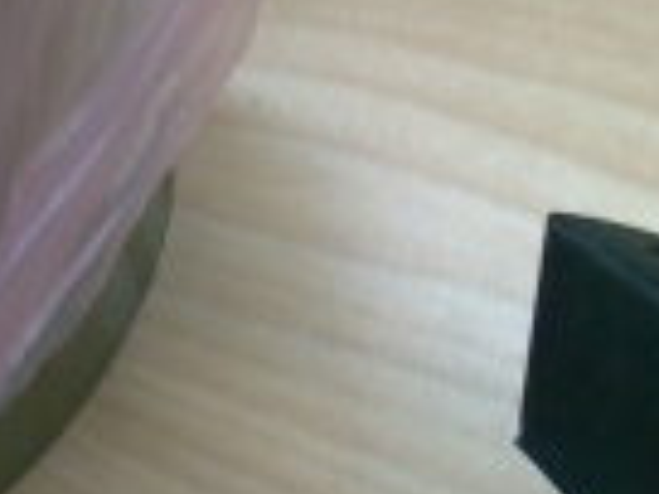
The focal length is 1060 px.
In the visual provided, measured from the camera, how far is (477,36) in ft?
0.632

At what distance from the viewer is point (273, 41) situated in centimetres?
19.8

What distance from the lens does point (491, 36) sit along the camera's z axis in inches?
7.57

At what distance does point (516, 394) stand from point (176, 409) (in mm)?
48

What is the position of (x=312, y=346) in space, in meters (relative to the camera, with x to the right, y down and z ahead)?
(-0.003, 0.015, 0.164)

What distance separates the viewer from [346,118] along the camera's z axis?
0.186 meters

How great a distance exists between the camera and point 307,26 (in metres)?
0.199

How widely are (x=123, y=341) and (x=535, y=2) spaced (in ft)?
0.306

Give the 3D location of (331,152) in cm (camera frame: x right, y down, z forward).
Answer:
(0.0, -1.6, 18.3)

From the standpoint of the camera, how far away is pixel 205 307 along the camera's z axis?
0.555 feet

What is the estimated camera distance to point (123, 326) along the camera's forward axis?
6.56 inches

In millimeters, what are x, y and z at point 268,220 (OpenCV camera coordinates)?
(-11, -4, 177)

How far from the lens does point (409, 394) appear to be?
0.519 feet

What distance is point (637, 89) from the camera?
0.183 meters
